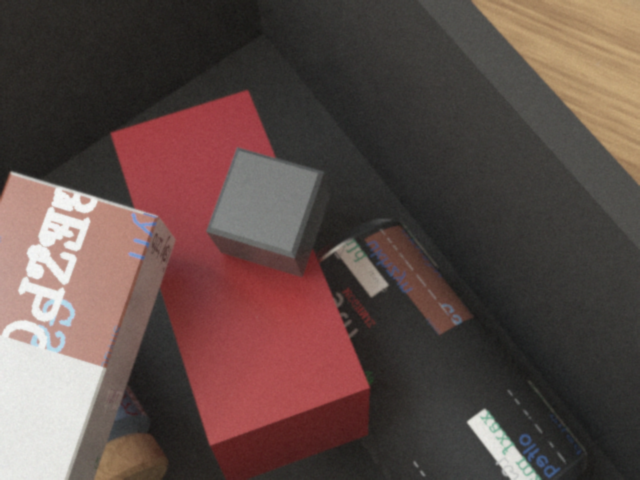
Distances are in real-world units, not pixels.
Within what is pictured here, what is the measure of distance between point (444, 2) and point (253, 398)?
131 millimetres

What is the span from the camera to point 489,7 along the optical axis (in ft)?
1.563

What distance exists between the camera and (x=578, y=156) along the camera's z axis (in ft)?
0.873

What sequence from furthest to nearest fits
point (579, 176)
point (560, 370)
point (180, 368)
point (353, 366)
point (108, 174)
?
1. point (108, 174)
2. point (180, 368)
3. point (560, 370)
4. point (353, 366)
5. point (579, 176)

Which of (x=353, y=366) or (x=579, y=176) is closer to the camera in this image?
(x=579, y=176)

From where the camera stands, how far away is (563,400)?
1.334ft

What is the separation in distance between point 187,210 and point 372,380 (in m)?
0.093

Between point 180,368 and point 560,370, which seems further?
point 180,368

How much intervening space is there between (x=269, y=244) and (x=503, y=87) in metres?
0.082

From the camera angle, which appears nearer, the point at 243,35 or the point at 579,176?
the point at 579,176

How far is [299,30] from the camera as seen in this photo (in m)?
0.416

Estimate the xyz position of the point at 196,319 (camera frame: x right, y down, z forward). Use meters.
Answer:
(-0.039, 0.025, 0.310)

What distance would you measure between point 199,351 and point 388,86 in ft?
0.400

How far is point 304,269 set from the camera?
314 millimetres

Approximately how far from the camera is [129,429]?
1.208ft

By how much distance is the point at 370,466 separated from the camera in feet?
1.330

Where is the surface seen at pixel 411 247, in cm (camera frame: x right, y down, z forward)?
(3.6, 0.3, 37.9)

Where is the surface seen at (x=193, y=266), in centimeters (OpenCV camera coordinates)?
(-4.1, 0.9, 31.9)

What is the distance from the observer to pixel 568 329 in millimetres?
346

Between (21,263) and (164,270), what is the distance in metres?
0.049

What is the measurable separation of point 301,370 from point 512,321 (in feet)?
0.432

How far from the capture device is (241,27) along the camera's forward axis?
458 mm

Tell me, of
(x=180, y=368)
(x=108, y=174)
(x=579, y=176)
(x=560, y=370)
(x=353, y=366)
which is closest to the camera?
(x=579, y=176)
